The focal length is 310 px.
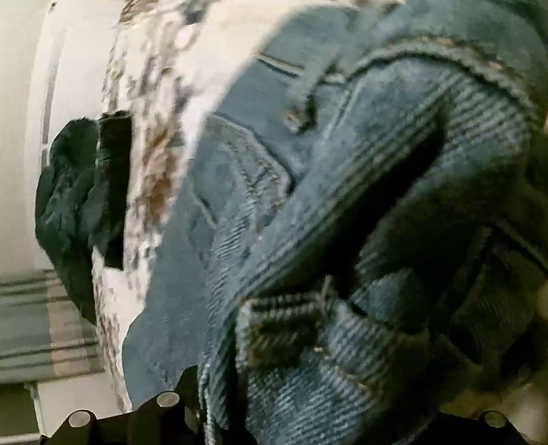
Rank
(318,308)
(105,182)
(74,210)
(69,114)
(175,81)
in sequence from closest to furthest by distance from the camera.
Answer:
(318,308) → (175,81) → (105,182) → (74,210) → (69,114)

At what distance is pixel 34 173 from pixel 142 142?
2.56 m

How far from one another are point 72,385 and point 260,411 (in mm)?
2790

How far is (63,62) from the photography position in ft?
6.15

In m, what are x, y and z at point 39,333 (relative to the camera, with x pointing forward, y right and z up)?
(2.151, -2.289, -0.955)

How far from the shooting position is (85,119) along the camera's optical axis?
2032mm

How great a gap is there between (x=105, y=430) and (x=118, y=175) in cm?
74.7

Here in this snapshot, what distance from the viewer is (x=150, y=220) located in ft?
1.71

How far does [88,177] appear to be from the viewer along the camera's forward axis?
5.397ft

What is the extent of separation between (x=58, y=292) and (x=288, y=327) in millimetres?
3475

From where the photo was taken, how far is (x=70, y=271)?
5.887 ft

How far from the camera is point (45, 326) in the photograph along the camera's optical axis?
2.24m

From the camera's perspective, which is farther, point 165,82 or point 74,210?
point 74,210

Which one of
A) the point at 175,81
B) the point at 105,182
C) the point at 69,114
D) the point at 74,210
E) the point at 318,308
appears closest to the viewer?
the point at 318,308

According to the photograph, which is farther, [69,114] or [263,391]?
[69,114]

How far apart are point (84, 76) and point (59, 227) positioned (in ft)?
4.43

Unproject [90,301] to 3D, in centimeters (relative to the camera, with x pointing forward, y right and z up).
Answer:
(186.3, -133.0, -52.3)

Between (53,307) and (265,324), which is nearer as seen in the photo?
(265,324)

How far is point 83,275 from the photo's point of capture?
71.01 inches

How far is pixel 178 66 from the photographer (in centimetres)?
45.5

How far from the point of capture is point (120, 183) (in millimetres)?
709

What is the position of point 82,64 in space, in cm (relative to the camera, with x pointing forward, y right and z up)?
(196.9, -161.5, 140.3)
